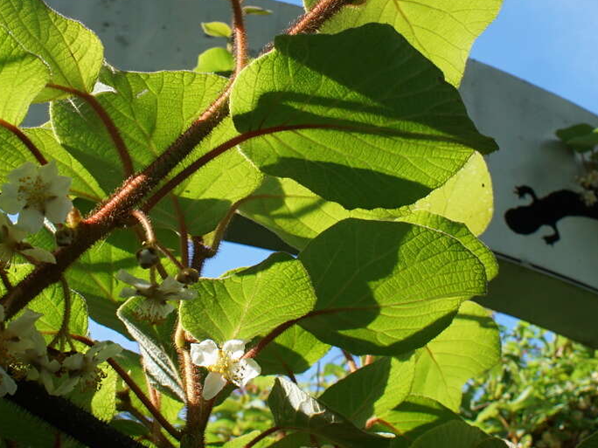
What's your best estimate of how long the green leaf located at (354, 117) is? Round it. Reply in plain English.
around 0.12 metres

